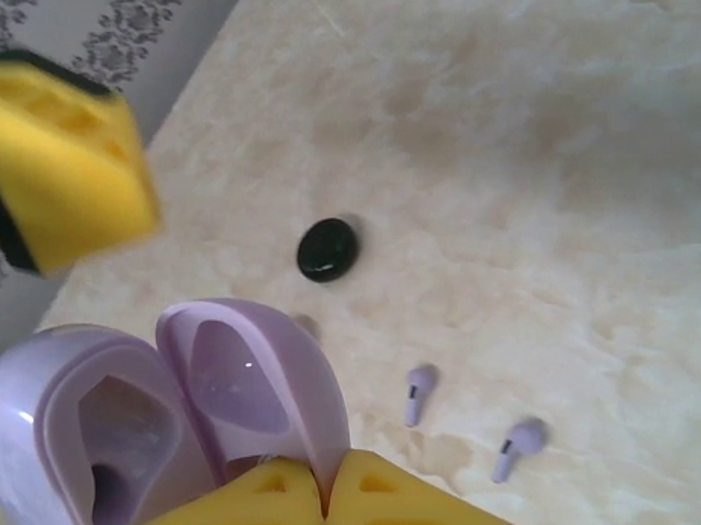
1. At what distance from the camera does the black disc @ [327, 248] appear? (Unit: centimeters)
The depth of the black disc @ [327, 248] is 42.2 cm.
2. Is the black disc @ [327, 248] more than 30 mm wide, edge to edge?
yes
